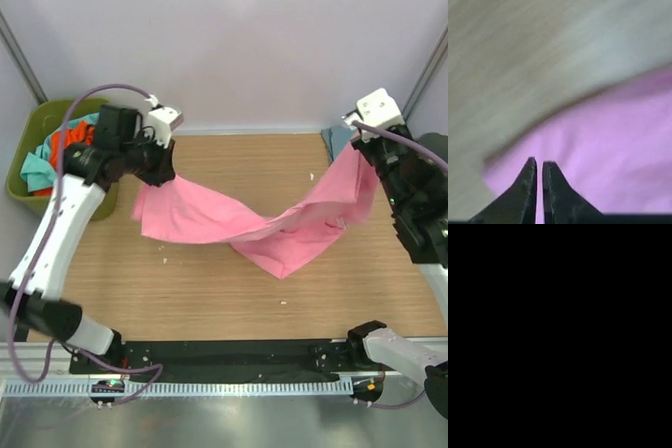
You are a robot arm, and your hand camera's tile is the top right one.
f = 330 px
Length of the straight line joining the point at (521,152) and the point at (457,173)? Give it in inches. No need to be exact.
3 inches.
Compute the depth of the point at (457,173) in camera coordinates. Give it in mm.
311 millimeters.
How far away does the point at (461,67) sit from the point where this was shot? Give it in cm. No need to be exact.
28 centimeters.
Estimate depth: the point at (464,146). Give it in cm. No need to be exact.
30 centimeters.
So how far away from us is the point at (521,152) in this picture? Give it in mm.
299 millimeters.
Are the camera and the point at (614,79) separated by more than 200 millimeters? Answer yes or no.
Yes.
